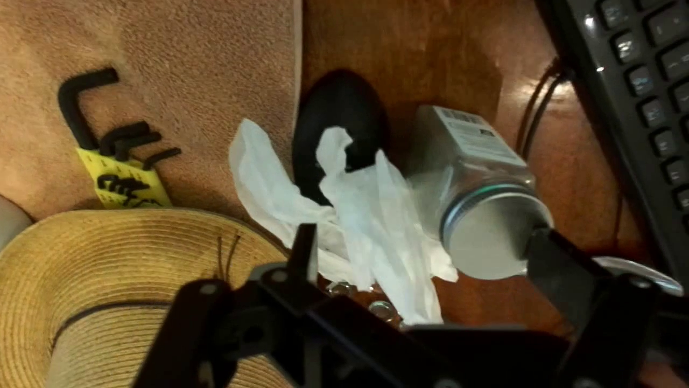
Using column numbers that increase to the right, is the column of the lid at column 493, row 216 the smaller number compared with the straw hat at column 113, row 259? No.
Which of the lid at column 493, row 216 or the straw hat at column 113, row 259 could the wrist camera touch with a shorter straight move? The lid.
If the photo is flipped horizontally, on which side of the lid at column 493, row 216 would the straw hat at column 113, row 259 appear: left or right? Right.
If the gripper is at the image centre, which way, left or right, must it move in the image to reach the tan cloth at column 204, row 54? Left.
